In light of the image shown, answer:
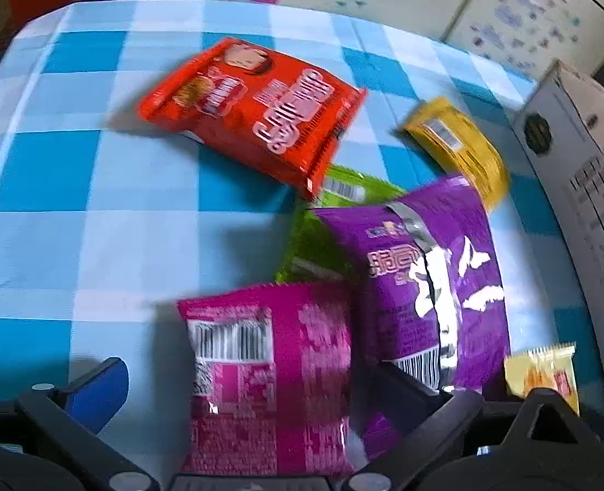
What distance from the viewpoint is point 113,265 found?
0.167 meters

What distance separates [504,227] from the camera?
0.253 meters

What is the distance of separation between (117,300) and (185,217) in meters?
0.052

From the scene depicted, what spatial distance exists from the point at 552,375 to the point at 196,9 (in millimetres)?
356

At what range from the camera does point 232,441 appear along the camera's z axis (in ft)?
0.444

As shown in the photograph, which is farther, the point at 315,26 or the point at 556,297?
the point at 315,26

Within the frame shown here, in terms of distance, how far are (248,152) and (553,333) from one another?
21.6cm

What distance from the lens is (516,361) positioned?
7.17 inches

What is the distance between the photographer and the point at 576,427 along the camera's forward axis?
2.66 inches

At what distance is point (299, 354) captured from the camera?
0.495 ft

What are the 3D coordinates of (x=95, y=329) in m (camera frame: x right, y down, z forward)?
(-0.085, 0.035, 0.151)

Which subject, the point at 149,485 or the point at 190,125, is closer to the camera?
the point at 149,485

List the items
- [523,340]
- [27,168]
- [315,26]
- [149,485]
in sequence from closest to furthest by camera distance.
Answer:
[149,485]
[27,168]
[523,340]
[315,26]

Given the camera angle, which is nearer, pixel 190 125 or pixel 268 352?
pixel 268 352

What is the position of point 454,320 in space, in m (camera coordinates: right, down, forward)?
(0.064, 0.030, 0.159)

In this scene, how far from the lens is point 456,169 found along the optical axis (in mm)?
246

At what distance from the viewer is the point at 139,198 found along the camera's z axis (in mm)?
187

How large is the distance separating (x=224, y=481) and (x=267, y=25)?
31.7cm

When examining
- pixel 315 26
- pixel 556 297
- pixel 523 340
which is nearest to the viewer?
pixel 523 340

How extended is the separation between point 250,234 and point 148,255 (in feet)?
0.162

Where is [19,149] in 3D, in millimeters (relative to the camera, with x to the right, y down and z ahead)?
(-154, -56, 181)

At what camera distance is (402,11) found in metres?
0.337

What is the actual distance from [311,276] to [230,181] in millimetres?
71
